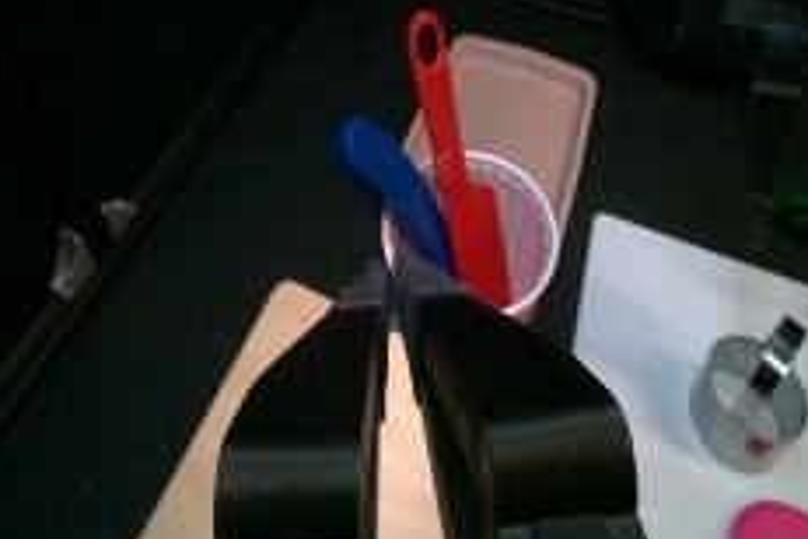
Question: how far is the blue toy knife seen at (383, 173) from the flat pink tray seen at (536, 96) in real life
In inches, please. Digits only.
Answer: 11.6

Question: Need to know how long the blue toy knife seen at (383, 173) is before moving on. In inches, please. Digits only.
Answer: 3.6

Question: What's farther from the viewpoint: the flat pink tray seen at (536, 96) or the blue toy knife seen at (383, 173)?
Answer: flat pink tray

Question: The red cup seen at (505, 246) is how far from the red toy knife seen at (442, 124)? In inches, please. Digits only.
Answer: 3.1

